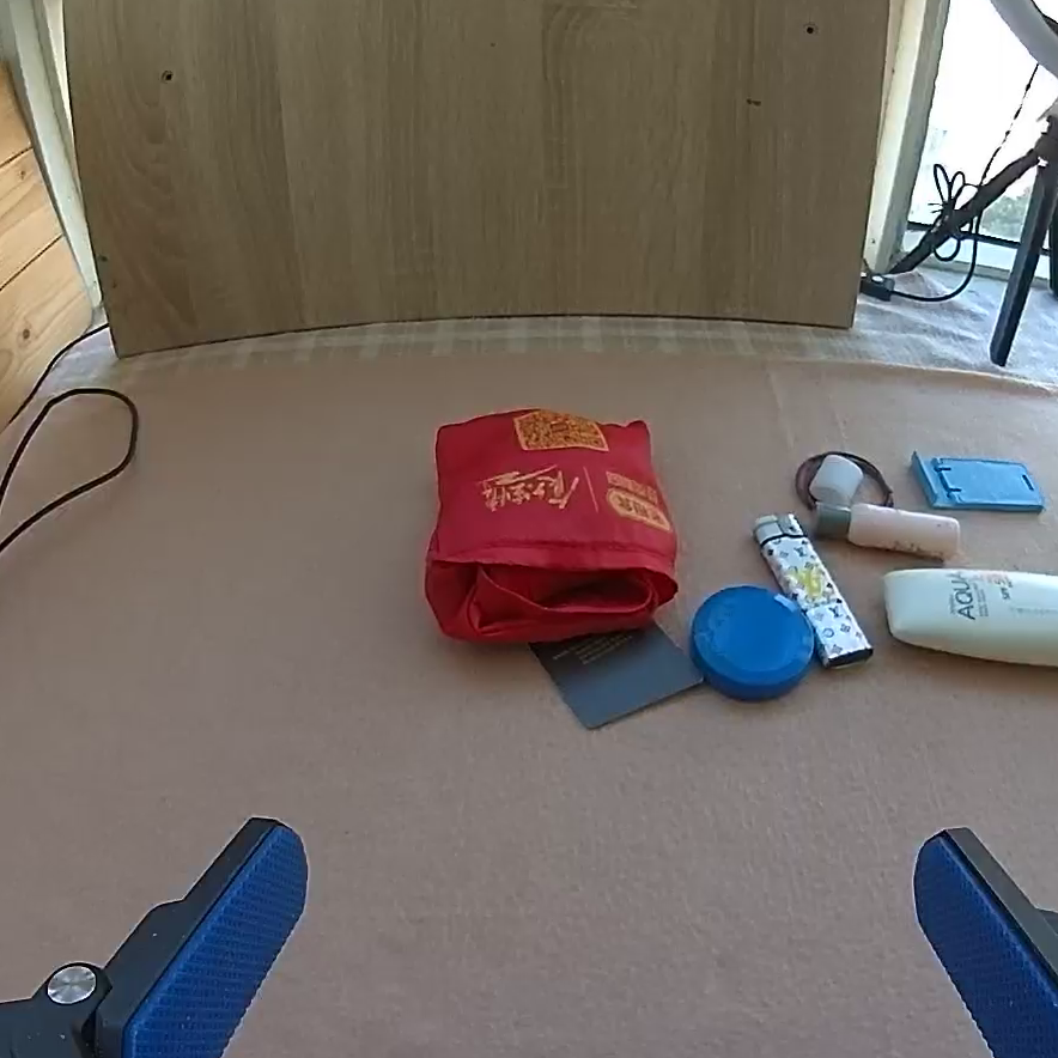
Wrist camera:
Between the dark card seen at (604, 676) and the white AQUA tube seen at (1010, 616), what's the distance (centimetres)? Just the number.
17.4
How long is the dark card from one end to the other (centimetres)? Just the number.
5.0
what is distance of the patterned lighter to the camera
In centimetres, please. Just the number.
31.8
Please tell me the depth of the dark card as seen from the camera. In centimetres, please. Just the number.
28.8
